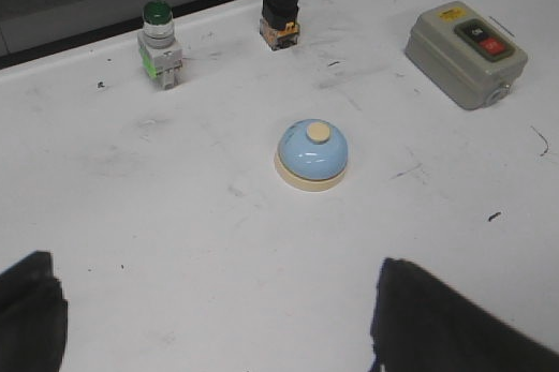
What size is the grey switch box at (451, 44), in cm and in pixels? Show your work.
True span ≈ 11.0 cm
Edges: (418, 17), (508, 92)
Span in the image = √((508 − 418)² + (92 − 17)²) = 117 px
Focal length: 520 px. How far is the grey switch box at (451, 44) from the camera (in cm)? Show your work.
Distance = focal length × true span / span in the image = 520 × 11.0 / 117 = 48.9 cm
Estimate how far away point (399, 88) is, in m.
0.521
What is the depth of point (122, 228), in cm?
41.5
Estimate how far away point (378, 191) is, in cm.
44.9
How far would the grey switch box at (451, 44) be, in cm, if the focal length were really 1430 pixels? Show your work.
Distance = focal length × true span / span in the image = 1430 × 11.0 / 117 = 134.4 cm
